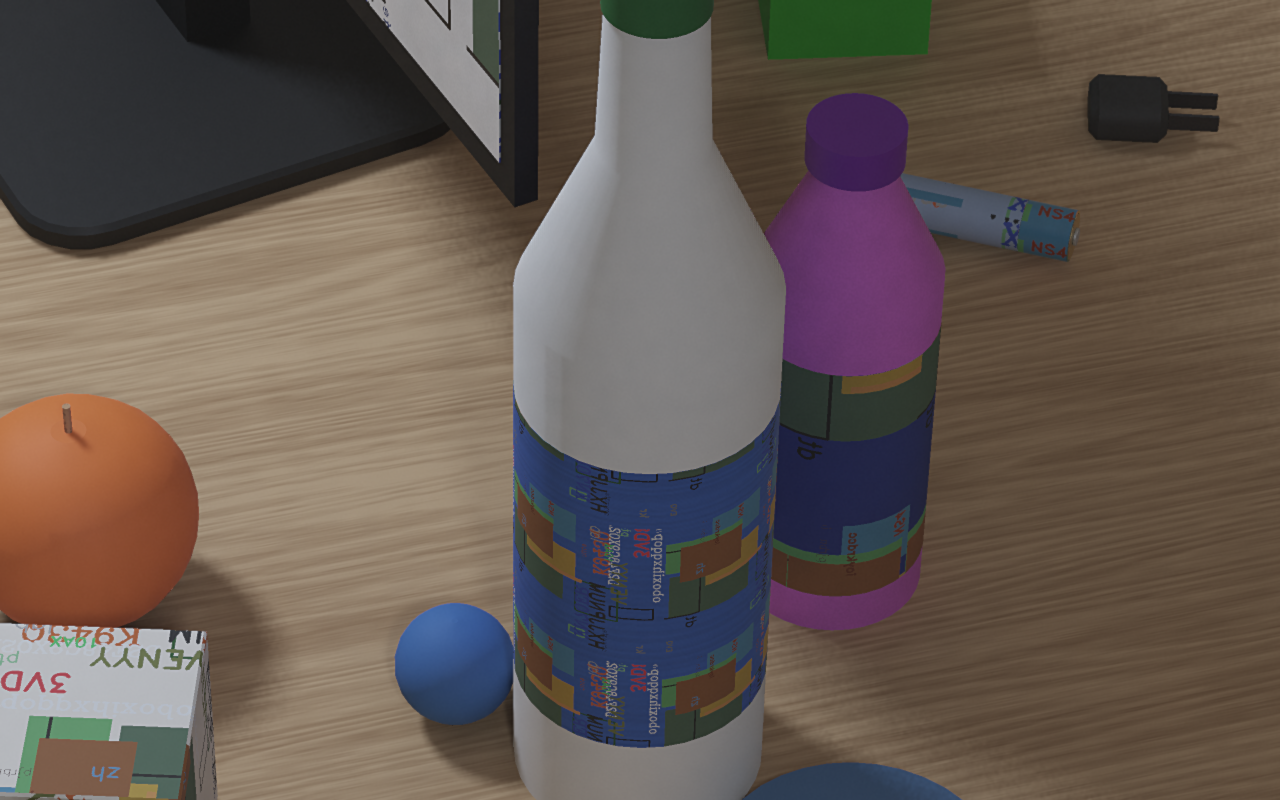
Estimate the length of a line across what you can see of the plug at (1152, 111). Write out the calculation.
Real size ~ 2.4 cm
Endpoints: (1151, 142), (1155, 77)
Size in pixels = sqrt((1155 - 1151)**2 + (142 - 77)**2) = 65 px
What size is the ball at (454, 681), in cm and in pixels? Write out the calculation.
Real size ~ 3.7 cm
Endpoints: (454, 603), (454, 724)
Size in pixels = 724 - 603 = 121 px
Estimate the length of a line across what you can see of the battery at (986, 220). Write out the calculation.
Real size ~ 1.8 cm
Endpoints: (982, 243), (992, 192)
Size in pixels = sqrt((992 - 982)**2 + (243 - 192)**2) = 52 px
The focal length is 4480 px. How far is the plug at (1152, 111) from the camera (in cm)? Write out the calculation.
Distance from the camera = focal length * real size / size in pixels = 4480 * 2.4 / 65 = 165.4 cm
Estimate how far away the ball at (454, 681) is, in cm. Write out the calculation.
Distance from the camera = focal length * real size / size in pixels = 4480 * 3.7 / 121 = 137.0 cm
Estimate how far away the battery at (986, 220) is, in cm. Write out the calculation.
Distance from the camera = focal length * real size / size in pixels = 4480 * 1.8 / 52 = 155.1 cm
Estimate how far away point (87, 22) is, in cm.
162.2
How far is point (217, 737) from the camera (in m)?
1.373
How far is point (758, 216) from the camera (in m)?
1.563
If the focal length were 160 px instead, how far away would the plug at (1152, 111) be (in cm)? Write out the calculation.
Distance from the camera = focal length * real size / size in pixels = 160 * 2.4 / 65 = 5.9 cm
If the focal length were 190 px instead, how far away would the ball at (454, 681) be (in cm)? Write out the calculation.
Distance from the camera = focal length * real size / size in pixels = 190 * 3.7 / 121 = 5.8 cm
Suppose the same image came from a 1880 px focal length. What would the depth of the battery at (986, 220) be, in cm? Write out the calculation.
Distance from the camera = focal length * real size / size in pixels = 1880 * 1.8 / 52 = 65.1 cm
